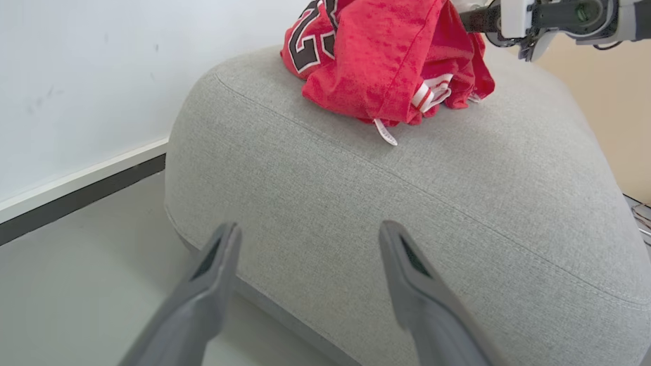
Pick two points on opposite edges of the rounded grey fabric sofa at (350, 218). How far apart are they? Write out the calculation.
Real size ~ 55.1 cm
Edge pixels: (164, 199), (645, 249)
Apparent size = sqrt((645 - 164)**2 + (249 - 199)**2) = 484 px
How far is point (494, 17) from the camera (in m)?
0.326
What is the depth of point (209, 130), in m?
0.384
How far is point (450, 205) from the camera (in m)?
0.318
